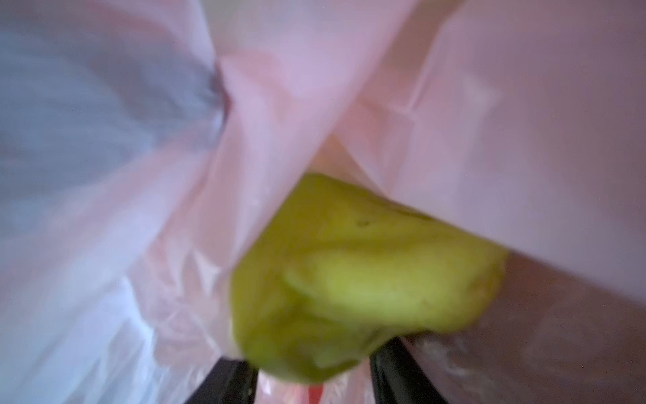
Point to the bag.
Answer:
(525, 139)

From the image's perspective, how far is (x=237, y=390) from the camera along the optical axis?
0.213 feet

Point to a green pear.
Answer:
(367, 279)

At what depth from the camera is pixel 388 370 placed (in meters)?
0.07

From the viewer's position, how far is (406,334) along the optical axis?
0.08 m

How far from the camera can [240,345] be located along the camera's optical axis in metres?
0.07

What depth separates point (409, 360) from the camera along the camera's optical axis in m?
0.07

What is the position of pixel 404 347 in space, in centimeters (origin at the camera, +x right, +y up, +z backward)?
(2.9, -4.6, -7.3)

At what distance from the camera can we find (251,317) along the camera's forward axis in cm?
7.8

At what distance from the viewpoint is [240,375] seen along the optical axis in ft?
0.22

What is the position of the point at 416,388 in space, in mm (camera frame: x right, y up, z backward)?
(26, -47, -59)

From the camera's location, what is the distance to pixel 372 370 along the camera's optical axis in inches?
3.15
